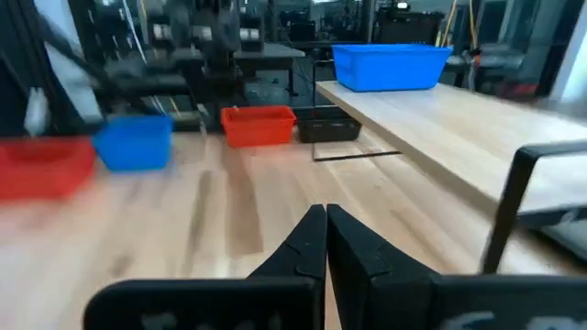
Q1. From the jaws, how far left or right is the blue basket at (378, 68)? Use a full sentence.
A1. In the left-right direction, the blue basket at (378, 68) is displaced from the claw by 10.2 cm right.

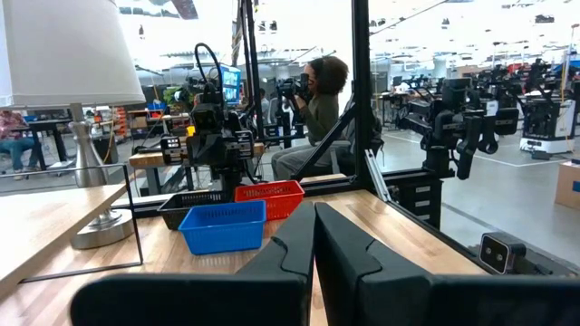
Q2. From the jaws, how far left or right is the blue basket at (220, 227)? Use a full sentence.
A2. In the left-right direction, the blue basket at (220, 227) is displaced from the claw by 13.8 cm left.

